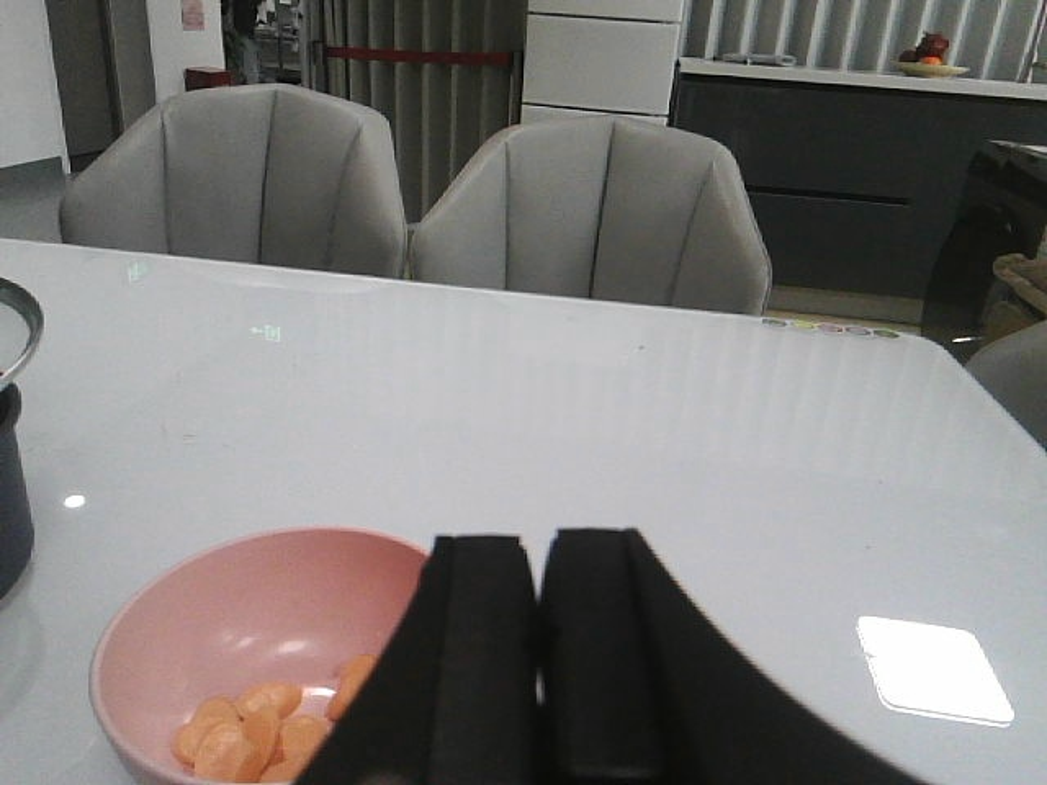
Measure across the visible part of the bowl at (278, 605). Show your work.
Actual span ≈ 13.8 cm
Edge pixels: (101, 727), (408, 545)
Span in pixels = √((408 - 101)² + (727 - 545)²) = 357 px
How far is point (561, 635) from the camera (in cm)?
9.2
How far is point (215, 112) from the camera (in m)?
1.19
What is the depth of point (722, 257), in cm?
105.0
